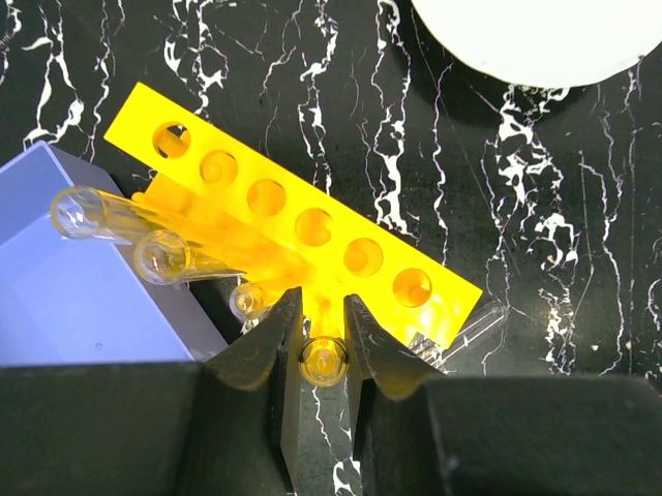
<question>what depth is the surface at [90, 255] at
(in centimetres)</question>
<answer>30.9 centimetres.</answer>
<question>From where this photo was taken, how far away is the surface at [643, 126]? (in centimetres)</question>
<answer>32.2 centimetres.</answer>
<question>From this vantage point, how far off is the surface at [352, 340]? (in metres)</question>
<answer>0.109 metres.</answer>
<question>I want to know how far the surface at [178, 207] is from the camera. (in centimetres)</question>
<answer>28.6 centimetres.</answer>
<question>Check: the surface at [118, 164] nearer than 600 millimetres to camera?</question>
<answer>Yep.</answer>
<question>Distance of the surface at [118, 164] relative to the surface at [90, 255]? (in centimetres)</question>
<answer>7.5 centimetres.</answer>
